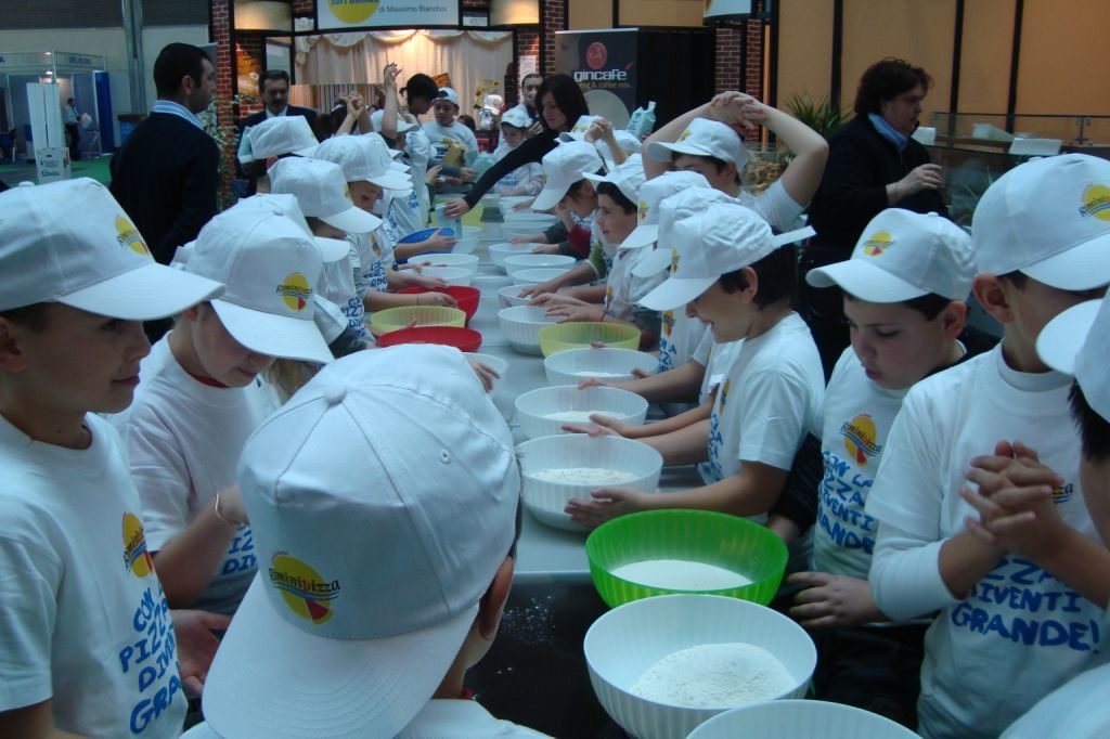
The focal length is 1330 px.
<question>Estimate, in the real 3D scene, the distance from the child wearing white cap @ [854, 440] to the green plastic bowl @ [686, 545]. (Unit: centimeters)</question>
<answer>Estimated: 32.4 centimeters.</answer>
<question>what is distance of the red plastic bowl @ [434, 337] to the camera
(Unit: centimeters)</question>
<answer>I'd estimate 318.7 centimeters.</answer>
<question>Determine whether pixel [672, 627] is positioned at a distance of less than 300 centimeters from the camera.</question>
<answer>yes</answer>
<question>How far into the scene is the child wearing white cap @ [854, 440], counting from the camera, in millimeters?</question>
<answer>Maybe 2147 millimeters.</answer>
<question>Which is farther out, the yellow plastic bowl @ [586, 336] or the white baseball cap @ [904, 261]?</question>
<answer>The yellow plastic bowl is the more distant one.</answer>
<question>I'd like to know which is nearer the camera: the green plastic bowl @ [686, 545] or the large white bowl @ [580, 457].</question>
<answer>The green plastic bowl is nearer the lens.</answer>
